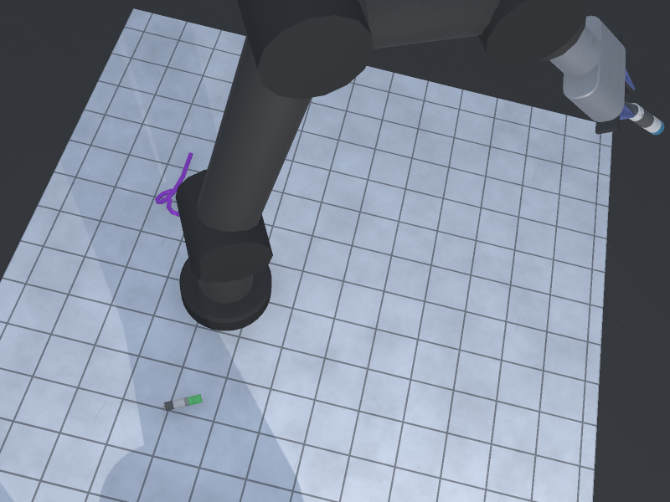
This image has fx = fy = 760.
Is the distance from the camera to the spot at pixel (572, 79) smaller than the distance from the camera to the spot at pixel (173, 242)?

Yep

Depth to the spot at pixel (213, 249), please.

Approx. 30.4 inches

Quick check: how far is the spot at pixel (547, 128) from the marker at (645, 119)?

Approx. 12.4 inches

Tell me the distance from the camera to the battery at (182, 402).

Approx. 35.3 inches

